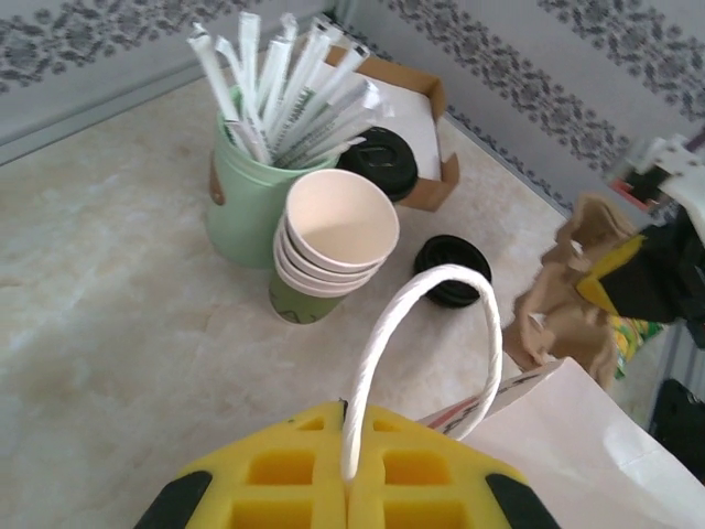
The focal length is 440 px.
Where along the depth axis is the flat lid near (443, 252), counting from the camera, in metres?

Around 0.521 metres.

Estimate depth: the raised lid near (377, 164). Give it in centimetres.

Around 41.5 centimetres.

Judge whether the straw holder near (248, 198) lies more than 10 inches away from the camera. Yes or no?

Yes.

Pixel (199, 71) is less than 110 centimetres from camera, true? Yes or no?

Yes.

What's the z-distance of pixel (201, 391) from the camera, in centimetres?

Around 38.4 centimetres.

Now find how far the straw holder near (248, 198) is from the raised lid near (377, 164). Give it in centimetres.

Around 13.1 centimetres.

